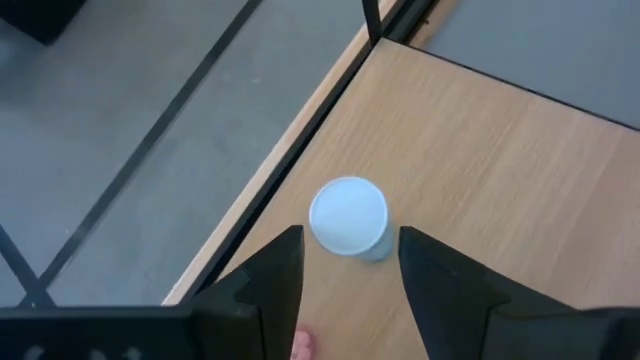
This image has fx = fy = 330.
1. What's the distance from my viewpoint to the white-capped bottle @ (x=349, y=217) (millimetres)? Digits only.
104
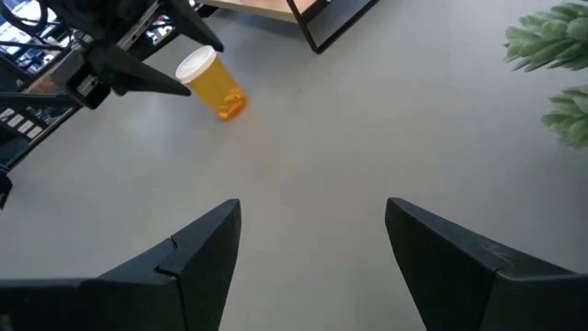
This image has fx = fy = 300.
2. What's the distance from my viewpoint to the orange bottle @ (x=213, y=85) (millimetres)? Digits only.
287
